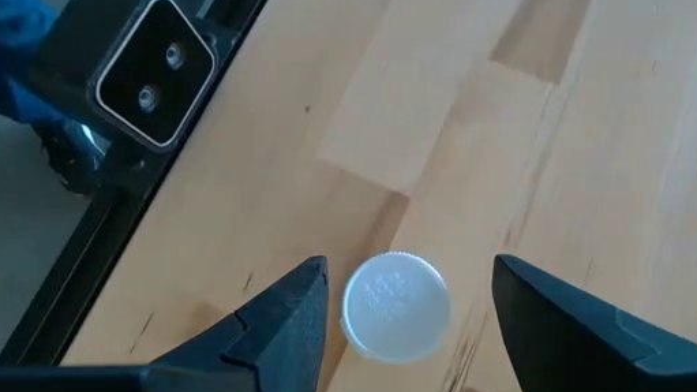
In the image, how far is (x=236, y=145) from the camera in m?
0.184

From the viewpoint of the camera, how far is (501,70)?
184 millimetres

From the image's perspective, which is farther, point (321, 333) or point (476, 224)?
point (476, 224)

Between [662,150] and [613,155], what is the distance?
0.80 inches

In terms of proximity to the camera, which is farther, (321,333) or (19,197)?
(19,197)

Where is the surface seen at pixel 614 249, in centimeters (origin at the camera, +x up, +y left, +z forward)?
(-2.0, -10.2, 16.3)

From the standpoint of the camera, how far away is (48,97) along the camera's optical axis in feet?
0.470

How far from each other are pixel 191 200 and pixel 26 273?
720mm

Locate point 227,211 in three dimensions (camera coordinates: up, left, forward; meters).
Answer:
(-0.006, 0.048, 0.178)

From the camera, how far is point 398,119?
182 mm

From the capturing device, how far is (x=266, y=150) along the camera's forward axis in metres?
0.183

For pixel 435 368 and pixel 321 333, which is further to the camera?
pixel 435 368

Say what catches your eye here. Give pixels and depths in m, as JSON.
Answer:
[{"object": "white cap", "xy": [396, 308], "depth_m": 0.107}]

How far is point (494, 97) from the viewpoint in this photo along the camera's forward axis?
0.594ft

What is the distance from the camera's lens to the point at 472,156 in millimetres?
176

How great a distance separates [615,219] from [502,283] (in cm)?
9.7

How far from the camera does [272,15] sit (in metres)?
0.198

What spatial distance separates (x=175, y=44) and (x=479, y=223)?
0.421ft
